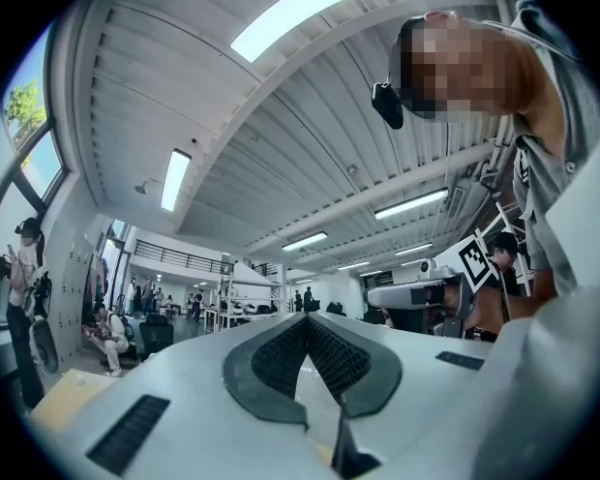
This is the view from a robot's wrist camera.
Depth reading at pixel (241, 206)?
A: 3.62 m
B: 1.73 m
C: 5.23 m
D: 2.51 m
D
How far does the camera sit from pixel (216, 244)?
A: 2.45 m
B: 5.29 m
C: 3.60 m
C
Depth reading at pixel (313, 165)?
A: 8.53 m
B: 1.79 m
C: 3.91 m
B
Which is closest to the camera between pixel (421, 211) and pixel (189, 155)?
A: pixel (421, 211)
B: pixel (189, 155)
B
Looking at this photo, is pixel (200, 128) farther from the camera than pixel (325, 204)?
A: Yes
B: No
B
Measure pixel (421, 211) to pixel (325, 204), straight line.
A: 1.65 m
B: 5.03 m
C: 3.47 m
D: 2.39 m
D
